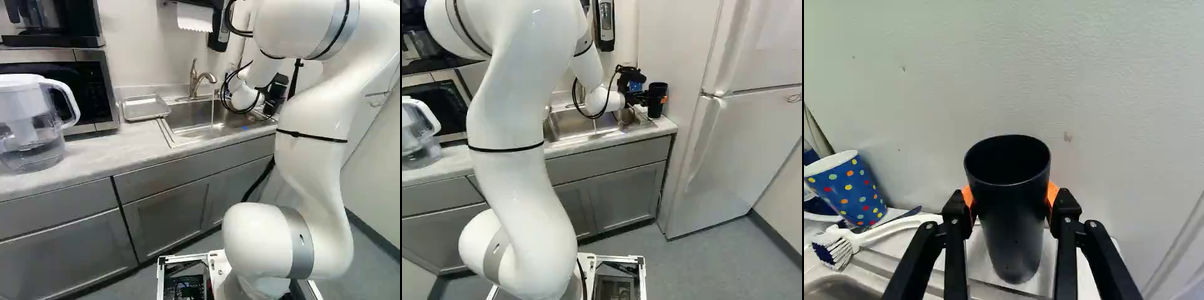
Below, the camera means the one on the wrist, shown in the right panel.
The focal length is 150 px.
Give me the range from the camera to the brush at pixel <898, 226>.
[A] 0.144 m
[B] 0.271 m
B
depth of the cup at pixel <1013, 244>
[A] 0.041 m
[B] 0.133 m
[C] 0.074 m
B
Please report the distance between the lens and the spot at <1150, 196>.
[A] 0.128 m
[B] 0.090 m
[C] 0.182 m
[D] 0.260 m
C
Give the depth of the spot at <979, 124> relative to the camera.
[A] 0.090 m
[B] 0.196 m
B
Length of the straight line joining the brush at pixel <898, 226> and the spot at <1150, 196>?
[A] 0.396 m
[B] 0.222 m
A
